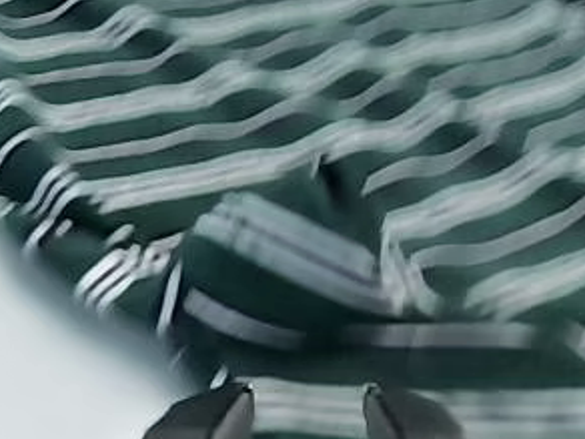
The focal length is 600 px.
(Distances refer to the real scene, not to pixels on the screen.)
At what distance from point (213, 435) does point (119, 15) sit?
21.2 centimetres

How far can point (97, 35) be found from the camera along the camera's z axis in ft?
0.78

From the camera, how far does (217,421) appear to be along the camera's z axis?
7.2cm

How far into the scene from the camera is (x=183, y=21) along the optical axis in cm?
25.6

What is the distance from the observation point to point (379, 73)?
0.26 metres

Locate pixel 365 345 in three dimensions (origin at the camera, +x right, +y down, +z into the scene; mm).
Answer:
(19, 32, 151)

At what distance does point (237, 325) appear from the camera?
0.15m

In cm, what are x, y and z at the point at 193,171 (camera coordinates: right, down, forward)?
(-3.0, -1.4, 18.9)

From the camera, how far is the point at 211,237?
0.15m

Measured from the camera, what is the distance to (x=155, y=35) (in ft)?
0.80

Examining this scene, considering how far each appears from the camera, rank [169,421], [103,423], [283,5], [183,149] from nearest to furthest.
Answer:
[169,421] < [103,423] < [183,149] < [283,5]

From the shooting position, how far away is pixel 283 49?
0.25m

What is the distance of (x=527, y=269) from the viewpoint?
0.18 m

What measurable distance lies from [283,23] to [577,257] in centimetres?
15.1

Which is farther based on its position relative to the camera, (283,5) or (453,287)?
(283,5)

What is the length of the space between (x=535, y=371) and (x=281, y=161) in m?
0.10

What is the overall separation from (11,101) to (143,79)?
0.05 meters

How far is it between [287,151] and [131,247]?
65 mm

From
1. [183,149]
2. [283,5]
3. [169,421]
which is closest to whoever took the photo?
[169,421]

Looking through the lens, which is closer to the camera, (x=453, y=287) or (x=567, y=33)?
(x=453, y=287)

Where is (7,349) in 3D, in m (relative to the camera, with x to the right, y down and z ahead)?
(-0.070, 0.032, 0.144)

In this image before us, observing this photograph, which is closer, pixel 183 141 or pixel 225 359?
pixel 225 359

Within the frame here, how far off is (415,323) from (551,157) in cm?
11.1
